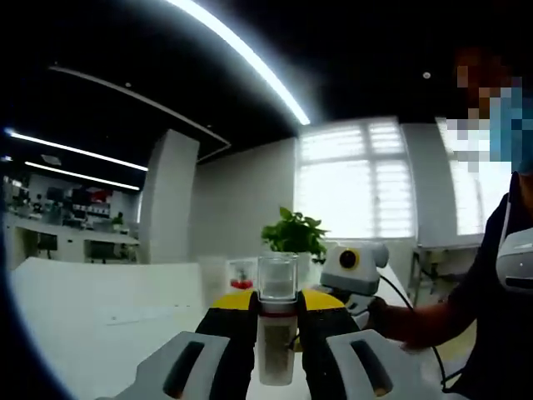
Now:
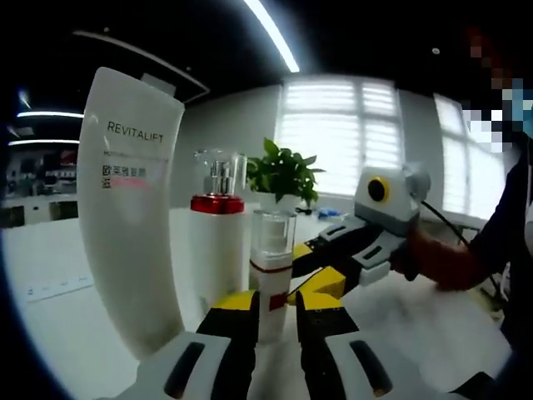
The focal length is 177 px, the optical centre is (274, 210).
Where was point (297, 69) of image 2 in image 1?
[308, 121]
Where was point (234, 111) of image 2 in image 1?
[255, 165]
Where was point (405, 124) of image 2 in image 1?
[413, 158]
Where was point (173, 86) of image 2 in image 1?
[197, 141]
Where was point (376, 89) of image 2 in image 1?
[382, 128]
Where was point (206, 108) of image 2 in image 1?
[229, 162]
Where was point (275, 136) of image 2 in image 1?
[294, 189]
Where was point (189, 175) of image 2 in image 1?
[217, 226]
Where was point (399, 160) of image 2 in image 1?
[410, 196]
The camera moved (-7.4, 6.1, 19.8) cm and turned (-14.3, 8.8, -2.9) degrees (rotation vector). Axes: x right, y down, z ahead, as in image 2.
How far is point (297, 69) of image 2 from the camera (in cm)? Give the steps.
Match in image 1: (308, 121)
Lens distortion: too large to triangulate
Depth by eye: about 178.4 cm
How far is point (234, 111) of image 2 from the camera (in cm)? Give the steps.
Match in image 1: (255, 165)
Lens distortion: too large to triangulate
Depth by eye: about 253.8 cm
